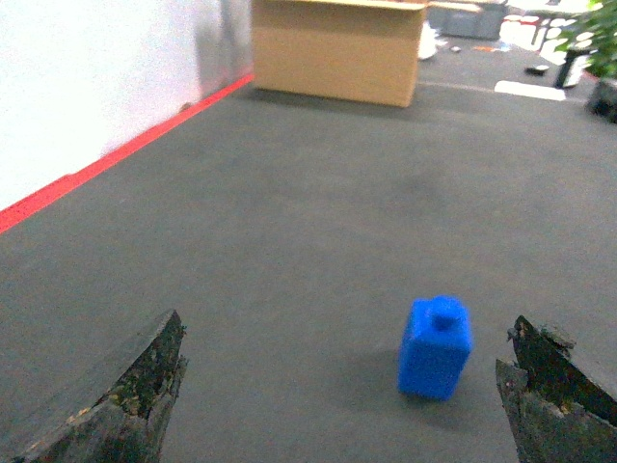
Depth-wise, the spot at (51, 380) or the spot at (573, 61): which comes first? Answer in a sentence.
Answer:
Of the spot at (51, 380) and the spot at (573, 61), nearest the camera position is the spot at (51, 380).
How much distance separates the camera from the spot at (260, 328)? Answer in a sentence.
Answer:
The spot at (260, 328) lies at roughly 0.396 metres from the camera.
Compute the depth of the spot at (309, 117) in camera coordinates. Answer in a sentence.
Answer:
From where the picture was taken, the spot at (309, 117) is about 0.976 metres away.
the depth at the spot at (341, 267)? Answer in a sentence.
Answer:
The photo places the spot at (341, 267) at a depth of 0.482 metres.
